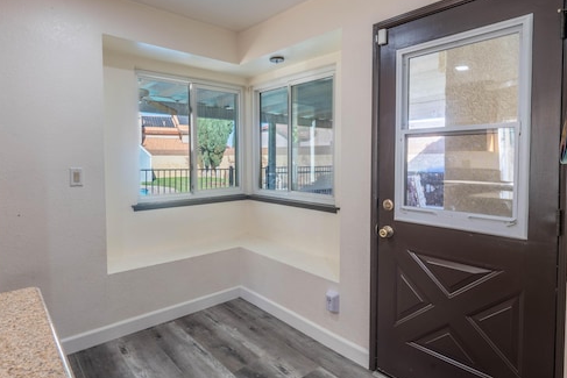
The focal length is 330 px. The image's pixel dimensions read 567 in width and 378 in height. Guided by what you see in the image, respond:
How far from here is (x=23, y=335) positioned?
74cm

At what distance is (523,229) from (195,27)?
2.61 m

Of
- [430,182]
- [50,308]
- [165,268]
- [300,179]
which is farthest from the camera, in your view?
[300,179]

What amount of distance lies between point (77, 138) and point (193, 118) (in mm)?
1227

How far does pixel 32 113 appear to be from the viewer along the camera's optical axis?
6.26 feet

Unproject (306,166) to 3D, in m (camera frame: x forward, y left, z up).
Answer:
(3.10, -0.21, 0.22)

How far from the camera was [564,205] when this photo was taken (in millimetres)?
1392

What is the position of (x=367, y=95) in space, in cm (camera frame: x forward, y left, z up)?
(200, -51, 58)

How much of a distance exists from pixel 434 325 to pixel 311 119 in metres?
1.91

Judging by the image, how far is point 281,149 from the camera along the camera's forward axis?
3.31 m

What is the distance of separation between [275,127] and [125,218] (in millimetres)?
1670

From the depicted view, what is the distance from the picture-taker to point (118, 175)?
2.71 m

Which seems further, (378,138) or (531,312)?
(378,138)

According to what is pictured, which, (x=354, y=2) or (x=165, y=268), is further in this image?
(x=165, y=268)

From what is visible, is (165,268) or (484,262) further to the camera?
(165,268)

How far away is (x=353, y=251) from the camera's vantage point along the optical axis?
2.18 m

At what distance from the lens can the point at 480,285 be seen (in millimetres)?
1653

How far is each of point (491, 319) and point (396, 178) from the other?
0.80m

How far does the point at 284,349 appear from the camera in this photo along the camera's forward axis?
2.34 metres

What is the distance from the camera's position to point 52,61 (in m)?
1.95

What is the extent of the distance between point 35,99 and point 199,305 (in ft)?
6.54

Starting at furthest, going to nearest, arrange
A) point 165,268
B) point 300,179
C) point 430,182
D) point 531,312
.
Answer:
point 300,179, point 165,268, point 430,182, point 531,312

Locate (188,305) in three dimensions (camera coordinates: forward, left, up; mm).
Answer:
(2784, 816, -975)
